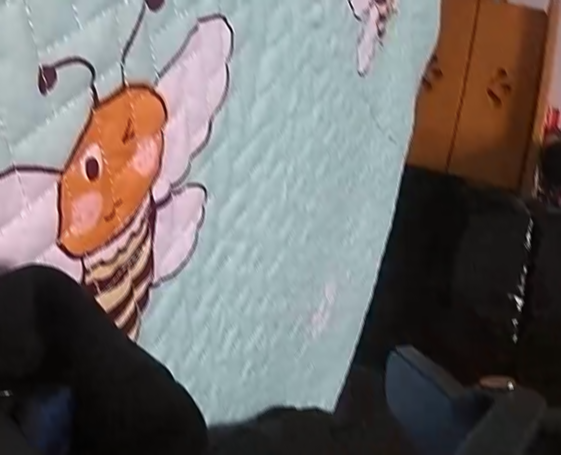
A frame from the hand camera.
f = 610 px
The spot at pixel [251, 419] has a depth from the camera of three hundred sixty-three millimetres.
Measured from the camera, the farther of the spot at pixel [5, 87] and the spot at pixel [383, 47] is the spot at pixel [383, 47].
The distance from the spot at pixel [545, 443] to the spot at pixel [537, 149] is one thousand one hundred fifty-nine millimetres.
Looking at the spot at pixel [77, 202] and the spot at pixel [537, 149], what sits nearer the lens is the spot at pixel [77, 202].
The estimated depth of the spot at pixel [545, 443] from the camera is eighty-seven millimetres.
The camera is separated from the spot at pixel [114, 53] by one hundred forty-four millimetres.
